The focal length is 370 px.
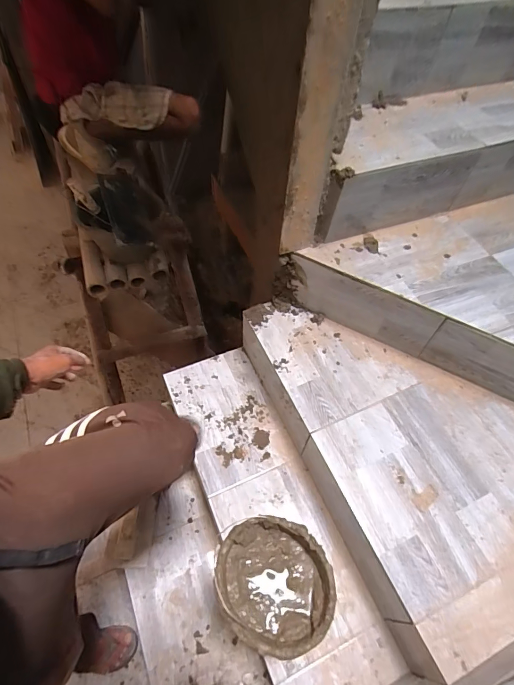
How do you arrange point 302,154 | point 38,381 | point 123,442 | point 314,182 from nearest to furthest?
point 123,442 < point 38,381 < point 302,154 < point 314,182

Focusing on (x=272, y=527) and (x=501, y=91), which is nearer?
(x=272, y=527)

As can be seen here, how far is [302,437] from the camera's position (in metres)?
1.04

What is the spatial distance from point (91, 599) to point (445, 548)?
102.4cm

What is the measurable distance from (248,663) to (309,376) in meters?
0.73

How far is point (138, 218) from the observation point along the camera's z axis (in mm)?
1137

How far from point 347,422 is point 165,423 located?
49.6 centimetres

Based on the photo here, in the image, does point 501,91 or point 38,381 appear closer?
point 38,381

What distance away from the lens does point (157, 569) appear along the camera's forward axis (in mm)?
1030

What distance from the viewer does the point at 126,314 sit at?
1.70 metres

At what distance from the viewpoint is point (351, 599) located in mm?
857

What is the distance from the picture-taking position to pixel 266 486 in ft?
3.26

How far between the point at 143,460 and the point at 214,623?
2.381ft

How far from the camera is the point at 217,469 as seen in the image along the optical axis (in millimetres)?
1009

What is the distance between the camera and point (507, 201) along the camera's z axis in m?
1.11

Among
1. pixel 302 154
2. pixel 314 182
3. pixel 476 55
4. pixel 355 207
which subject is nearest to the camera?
pixel 302 154

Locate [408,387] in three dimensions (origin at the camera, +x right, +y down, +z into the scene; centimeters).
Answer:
(38.7, 11.4, 95.5)

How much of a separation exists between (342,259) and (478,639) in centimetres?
80.9

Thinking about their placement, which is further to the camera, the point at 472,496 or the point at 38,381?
the point at 472,496

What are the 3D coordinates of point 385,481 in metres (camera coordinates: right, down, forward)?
(0.286, 0.308, 0.830)

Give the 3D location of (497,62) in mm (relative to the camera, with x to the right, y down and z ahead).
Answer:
(658, -766, 1025)

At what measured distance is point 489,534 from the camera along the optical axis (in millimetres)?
773

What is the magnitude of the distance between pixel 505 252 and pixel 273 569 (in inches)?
37.97
